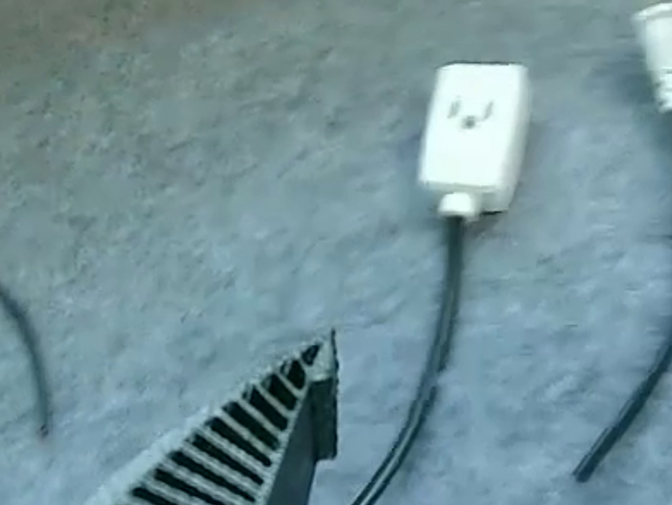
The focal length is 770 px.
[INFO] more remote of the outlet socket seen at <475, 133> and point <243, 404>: outlet socket seen at <475, 133>
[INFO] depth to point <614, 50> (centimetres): 27.9
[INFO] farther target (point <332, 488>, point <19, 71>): point <19, 71>
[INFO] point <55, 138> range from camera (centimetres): 34.1
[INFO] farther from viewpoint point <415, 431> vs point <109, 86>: point <109, 86>
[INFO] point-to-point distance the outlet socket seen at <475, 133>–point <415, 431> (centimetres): 9.8
